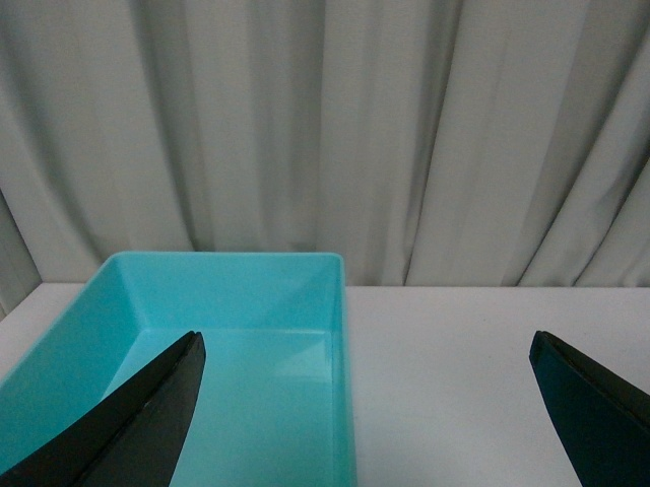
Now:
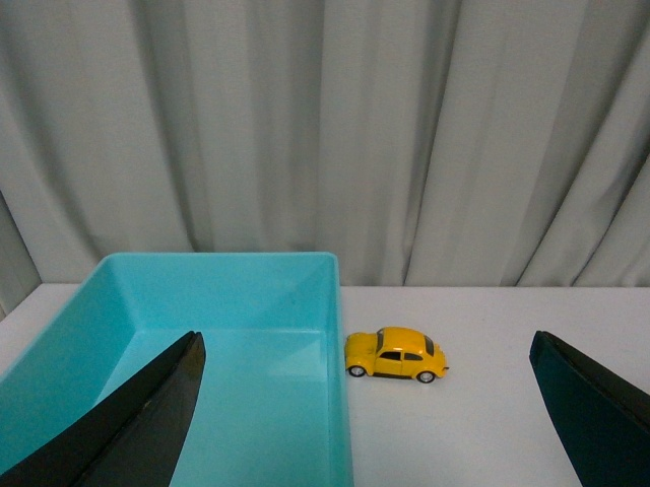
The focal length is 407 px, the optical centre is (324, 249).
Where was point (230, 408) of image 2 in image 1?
[232, 408]
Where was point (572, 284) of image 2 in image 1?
[573, 284]
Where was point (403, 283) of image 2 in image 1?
[404, 283]
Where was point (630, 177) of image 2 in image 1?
[631, 178]
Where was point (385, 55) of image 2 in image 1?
[388, 56]
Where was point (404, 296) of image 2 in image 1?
[406, 296]
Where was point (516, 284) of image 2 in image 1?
[517, 284]
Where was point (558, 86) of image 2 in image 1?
[560, 87]
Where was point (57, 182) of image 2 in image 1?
[59, 181]
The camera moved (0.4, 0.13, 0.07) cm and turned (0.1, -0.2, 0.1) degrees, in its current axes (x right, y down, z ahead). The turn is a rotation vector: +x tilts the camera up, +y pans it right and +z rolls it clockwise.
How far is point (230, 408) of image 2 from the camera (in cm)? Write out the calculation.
Same point in image 1: (232, 408)
Lens distortion: small
With the camera's turn undone = (232, 408) rotated by (-0.1, 0.2, -0.1) degrees = (234, 409)
Shift in x = 234 - 230 = 4 px, too small to triangulate
Depth by eye ≈ 38.2 cm
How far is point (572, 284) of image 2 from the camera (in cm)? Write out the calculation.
Same point in image 1: (573, 284)
Lens distortion: small
With the camera's turn undone = (573, 284) rotated by (-0.1, 0.2, -0.1) degrees = (575, 284)
Shift in x = 575 - 572 = 3 px, too small to triangulate
Depth by eye ≈ 57.0 cm
